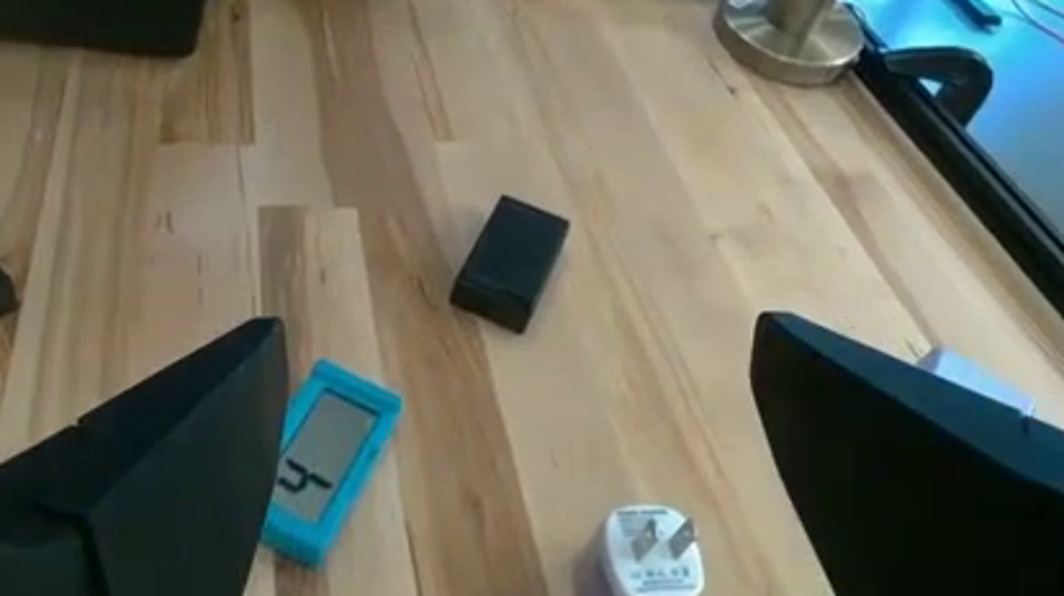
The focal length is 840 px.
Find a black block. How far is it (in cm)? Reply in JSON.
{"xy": [515, 263], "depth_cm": 35.9}
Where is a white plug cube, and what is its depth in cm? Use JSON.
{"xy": [646, 561], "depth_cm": 25.5}
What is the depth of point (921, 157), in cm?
51.8
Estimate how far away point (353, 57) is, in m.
0.469
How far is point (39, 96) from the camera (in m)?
0.392
